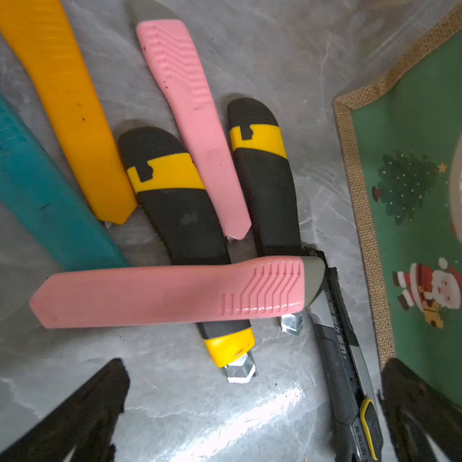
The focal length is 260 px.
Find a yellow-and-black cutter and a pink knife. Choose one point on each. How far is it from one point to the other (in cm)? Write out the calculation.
Yellow-and-black cutter: at (174, 199), depth ≈ 15.4 cm
Pink knife: at (168, 49), depth ≈ 16.9 cm
Gap across the image ≈ 9.4 cm
Depth gap = 16.9 - 15.4 = 1.5 cm
Distance = √(gap across the image² + depth gap²) = √(9.4² + 1.5²) = 9.5 cm
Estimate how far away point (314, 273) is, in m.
0.175
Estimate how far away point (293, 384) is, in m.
0.187
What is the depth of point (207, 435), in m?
0.157
